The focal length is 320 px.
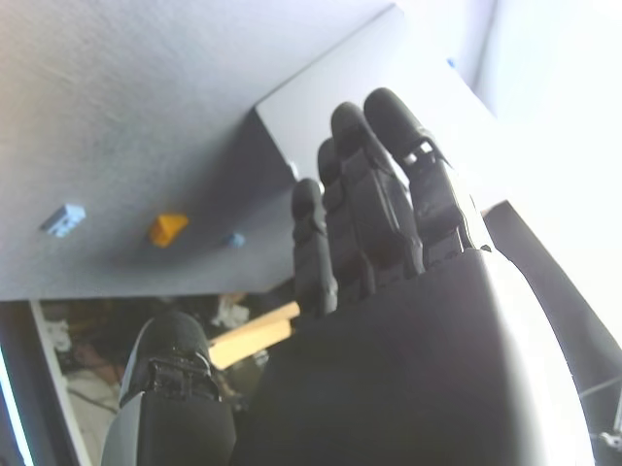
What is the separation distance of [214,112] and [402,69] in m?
0.151

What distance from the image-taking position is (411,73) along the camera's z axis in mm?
236

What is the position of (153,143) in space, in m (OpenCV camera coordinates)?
(-0.142, -0.083, 0.253)

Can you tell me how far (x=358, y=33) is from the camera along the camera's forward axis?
25.4cm

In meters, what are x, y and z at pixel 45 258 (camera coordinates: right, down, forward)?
(-0.282, 0.011, 0.309)

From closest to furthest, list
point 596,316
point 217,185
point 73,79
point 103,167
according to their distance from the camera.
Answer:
point 73,79
point 103,167
point 217,185
point 596,316

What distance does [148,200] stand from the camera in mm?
313

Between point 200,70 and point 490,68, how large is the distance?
33.8 centimetres

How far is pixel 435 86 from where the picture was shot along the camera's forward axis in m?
0.230

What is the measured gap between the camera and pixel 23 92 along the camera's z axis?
17.4cm

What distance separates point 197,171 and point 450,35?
0.286 m

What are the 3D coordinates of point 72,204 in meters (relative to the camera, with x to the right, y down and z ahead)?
(-0.219, -0.037, 0.267)

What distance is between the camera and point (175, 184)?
0.312m

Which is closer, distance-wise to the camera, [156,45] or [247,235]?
[156,45]

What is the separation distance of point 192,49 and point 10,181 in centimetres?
15.8

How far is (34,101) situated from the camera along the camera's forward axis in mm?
181

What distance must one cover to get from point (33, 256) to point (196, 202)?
157mm

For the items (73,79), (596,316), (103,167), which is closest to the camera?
(73,79)

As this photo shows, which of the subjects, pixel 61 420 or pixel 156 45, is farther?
pixel 61 420

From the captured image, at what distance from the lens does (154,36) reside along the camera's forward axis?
0.606ft

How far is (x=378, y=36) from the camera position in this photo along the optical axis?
24.9 centimetres

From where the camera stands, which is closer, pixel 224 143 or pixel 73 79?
pixel 73 79

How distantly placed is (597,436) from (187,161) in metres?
0.633
